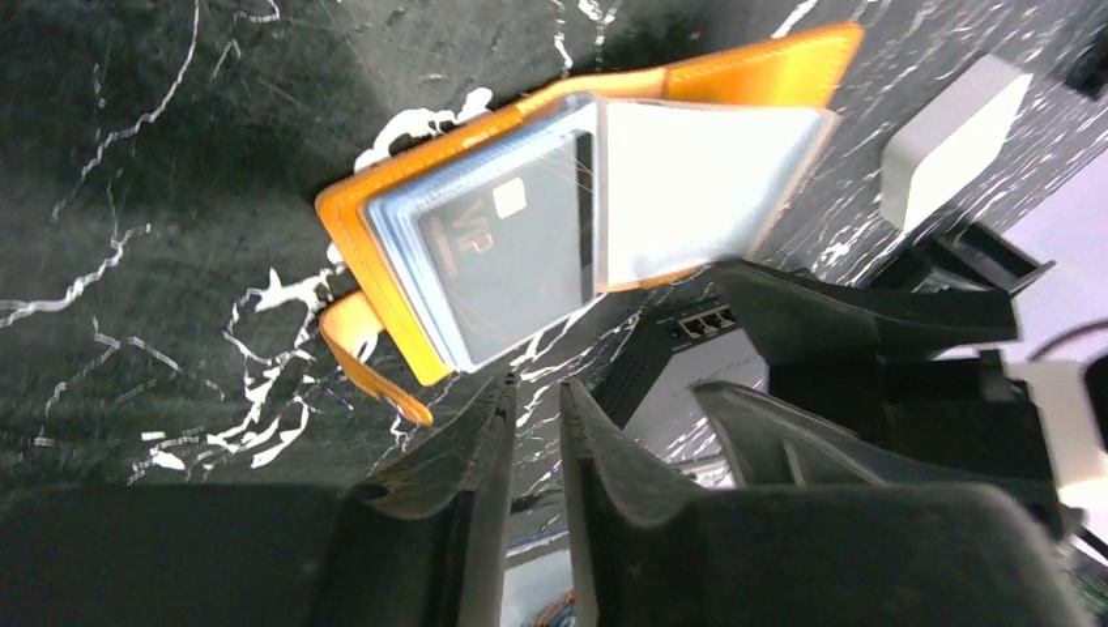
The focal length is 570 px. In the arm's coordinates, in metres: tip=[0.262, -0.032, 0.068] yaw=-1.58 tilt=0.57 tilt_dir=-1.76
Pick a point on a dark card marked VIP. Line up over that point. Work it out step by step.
Dark card marked VIP: at (503, 250)
Going straight down, the gripper lands at: (460, 278)
Error right in the picture: about 0.016 m
Error up in the picture: about 0.004 m
Picture right, in the arm's axes = (cos(yaw), sin(yaw)) = (cos(-1.58), sin(-1.58)) = (-0.009, -1.000)
Picture up, in the arm's axes = (-sin(yaw), cos(yaw)) = (1.000, -0.009)
Move = error right * picture right + error up * picture up = 0.016 * (-0.009, -1.000) + 0.004 * (1.000, -0.009) = (0.004, -0.016) m
New position = tip + move = (0.262, -0.032) + (0.004, -0.016) = (0.266, -0.048) m
Length of the move = sqrt(0.004^2 + (-0.016)^2) = 0.016 m
Lined up before the move (within 0.02 m)? 0.016 < 0.02, so yes
